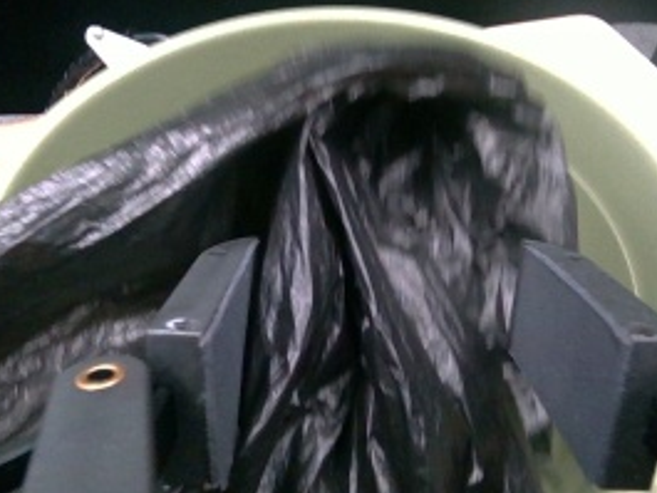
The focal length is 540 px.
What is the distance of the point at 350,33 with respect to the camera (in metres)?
0.224

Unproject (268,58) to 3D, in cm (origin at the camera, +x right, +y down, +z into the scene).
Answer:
(-2.5, -8.0, 22.6)

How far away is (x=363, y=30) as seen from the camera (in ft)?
0.733

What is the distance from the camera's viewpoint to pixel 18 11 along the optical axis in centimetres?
106.2

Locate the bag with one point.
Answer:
(392, 248)

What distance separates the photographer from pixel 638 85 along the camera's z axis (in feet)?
1.701

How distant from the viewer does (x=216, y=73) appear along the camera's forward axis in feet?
0.731

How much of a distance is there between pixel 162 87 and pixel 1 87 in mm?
1206

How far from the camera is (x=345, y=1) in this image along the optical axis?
3.885ft

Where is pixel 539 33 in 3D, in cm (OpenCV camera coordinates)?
(22.9, -23.2, 57.7)

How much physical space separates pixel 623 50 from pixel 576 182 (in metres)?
0.448

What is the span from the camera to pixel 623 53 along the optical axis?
0.553 metres

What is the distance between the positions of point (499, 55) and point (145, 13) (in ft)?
3.575

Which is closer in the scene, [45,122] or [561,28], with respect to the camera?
[45,122]

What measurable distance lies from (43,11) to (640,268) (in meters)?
1.217

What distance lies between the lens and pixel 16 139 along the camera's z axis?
1.224 feet
